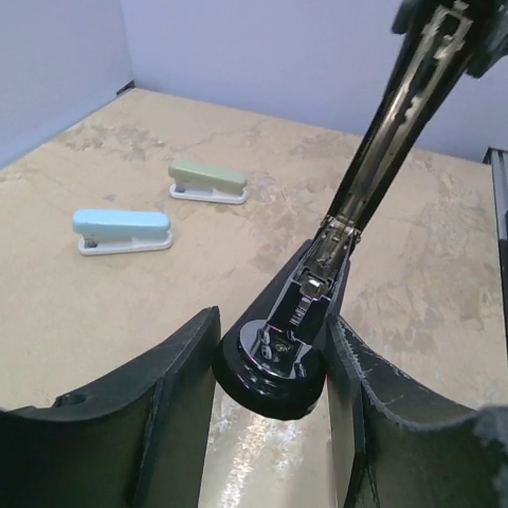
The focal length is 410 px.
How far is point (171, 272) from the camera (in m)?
0.471
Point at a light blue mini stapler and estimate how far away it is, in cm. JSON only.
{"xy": [111, 232], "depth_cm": 46.3}
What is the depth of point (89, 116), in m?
0.726
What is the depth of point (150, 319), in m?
0.422
